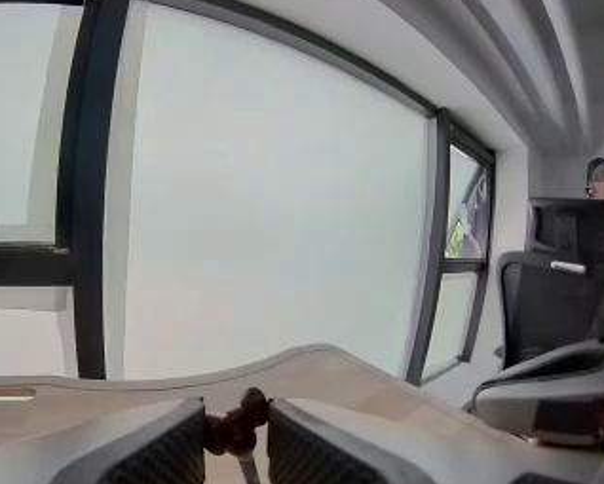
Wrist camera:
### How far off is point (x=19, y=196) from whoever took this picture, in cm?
roughly 52.3 centimetres

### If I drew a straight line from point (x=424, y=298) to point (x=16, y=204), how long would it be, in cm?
roughly 192.1 centimetres

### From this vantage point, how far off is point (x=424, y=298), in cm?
roughly 167.9 centimetres

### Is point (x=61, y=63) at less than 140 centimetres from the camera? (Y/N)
Y

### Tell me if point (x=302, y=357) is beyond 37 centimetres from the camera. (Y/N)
Y

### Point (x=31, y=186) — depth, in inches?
roughly 21.3 inches

